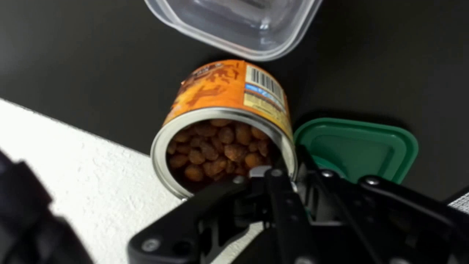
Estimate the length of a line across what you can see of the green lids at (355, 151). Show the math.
Physical size ≈ 8.5 cm
Edges: (298, 143), (414, 160)
Size in pixels = √((414 - 298)² + (160 - 143)²) = 117 px
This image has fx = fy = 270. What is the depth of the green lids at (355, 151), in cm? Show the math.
Distance = focal length × physical size / size in pixels = 270 × 8.5 / 117 = 19.6 cm
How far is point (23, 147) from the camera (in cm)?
30.7
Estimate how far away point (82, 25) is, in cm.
19.8
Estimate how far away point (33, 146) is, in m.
0.30
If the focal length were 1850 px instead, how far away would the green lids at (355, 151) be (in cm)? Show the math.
Distance = focal length × physical size / size in pixels = 1850 × 8.5 / 117 = 134.4 cm
